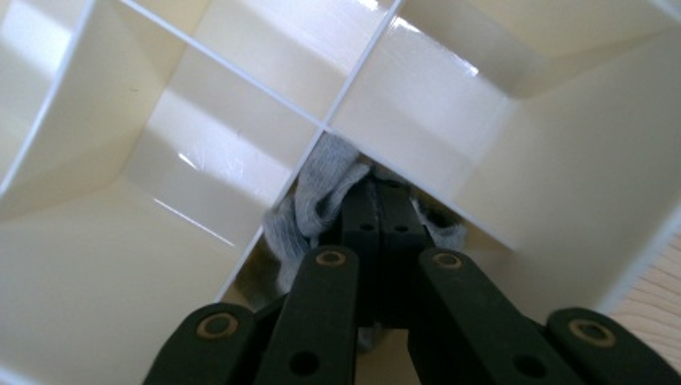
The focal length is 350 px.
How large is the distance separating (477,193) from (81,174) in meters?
0.129

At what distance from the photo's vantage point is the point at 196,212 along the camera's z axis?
131mm

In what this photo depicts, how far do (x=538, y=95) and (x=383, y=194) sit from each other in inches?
2.76

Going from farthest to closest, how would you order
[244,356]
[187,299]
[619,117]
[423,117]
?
[423,117]
[187,299]
[619,117]
[244,356]

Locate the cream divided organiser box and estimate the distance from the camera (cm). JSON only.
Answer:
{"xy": [121, 265], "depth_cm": 10.0}

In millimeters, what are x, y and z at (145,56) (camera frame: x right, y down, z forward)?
(-58, -40, 103)

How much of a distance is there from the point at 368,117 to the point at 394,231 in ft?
0.202

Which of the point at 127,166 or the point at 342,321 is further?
the point at 127,166

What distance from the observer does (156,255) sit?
0.366ft

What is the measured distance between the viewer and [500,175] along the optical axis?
0.114 m

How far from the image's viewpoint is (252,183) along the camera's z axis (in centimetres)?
13.0

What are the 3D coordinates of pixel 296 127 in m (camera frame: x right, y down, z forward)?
(-0.016, -0.023, 0.126)

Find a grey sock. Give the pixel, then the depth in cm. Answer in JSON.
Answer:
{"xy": [317, 206], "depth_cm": 9.1}

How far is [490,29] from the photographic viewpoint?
0.120 meters

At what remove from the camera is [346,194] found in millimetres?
91

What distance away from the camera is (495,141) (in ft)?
0.416

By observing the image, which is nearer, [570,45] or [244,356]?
[244,356]

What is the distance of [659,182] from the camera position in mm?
64

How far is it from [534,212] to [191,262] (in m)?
0.107
